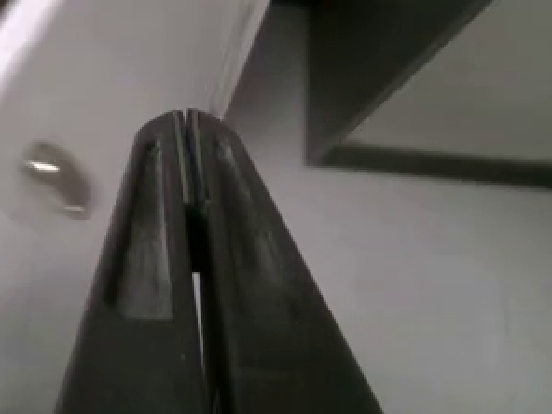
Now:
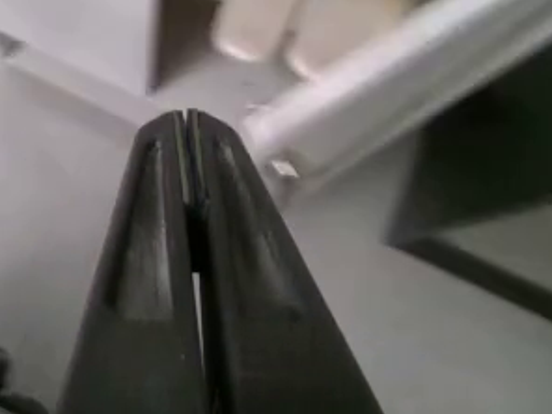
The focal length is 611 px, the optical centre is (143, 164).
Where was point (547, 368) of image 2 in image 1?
[497, 230]
